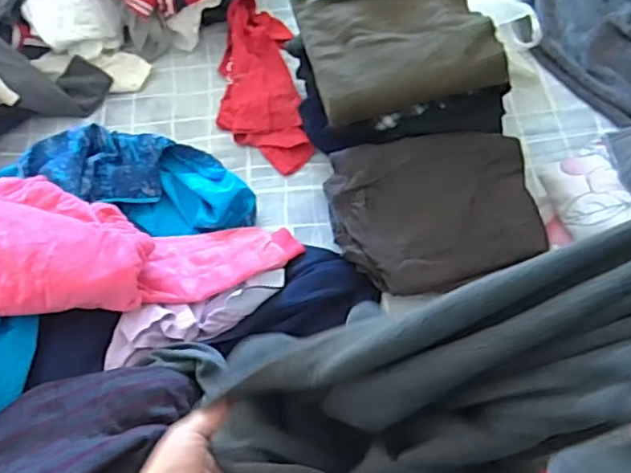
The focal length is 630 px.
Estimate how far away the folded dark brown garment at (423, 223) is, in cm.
103.9
